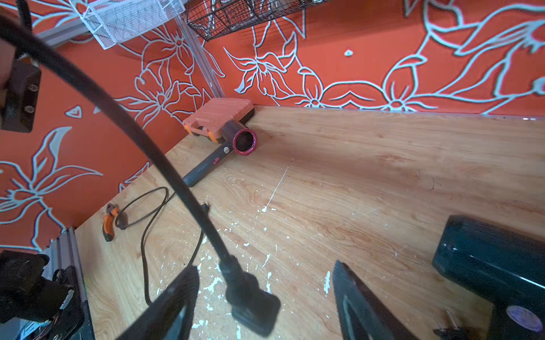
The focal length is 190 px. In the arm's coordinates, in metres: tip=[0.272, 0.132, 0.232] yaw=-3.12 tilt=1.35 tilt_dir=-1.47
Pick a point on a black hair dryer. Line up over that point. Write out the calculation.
Black hair dryer: pixel (489, 259)
Where the gripper would land: (282, 294)
Offset right in the image ≈ 0.182 m
Offset up in the image ≈ 0.052 m
Image right, in the arm's axes = (cos(yaw), sin(yaw)) = (cos(-3.12), sin(-3.12)) = (-1.000, -0.022)
Image up, in the arm's axes = (-sin(yaw), cos(yaw)) = (0.022, -1.000)
Move = offset right × image right + offset up × image up = 0.182 × (-1.000, -0.022) + 0.052 × (0.022, -1.000) = (-0.181, -0.056) m
New position = tip + move = (0.272, 0.132) + (-0.181, -0.056) = (0.091, 0.076) m
Length of the move = √((-0.181)² + (-0.056)²) = 0.189 m
Already lined up (within 0.02 m)? 0.189 ≥ 0.02, so no
